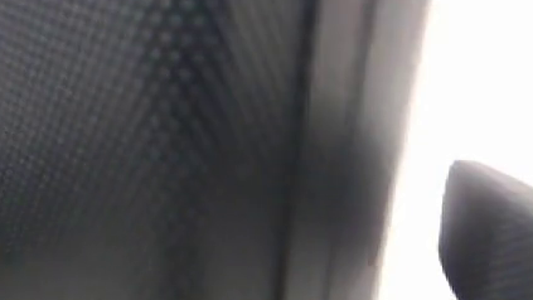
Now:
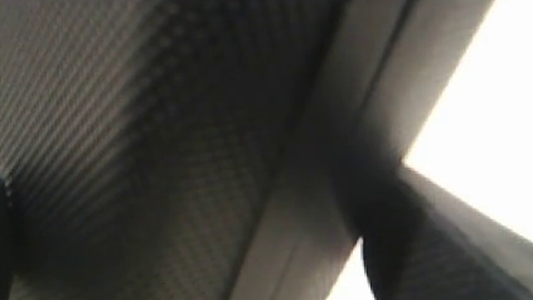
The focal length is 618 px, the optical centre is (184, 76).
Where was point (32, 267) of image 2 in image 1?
moved
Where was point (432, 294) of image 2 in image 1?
on the gripper
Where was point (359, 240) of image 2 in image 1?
on the gripper
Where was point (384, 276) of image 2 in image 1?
on the gripper
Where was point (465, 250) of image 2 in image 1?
on the gripper
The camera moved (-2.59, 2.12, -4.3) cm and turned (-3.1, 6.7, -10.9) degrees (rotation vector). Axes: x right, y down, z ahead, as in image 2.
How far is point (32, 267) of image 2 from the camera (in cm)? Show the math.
In image 1: it moved, so can't triangulate
Depth by eye ≈ 10.9 cm
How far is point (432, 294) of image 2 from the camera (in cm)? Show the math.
In image 1: it moves with the camera, so can't triangulate
Depth by eye ≈ 9.3 cm
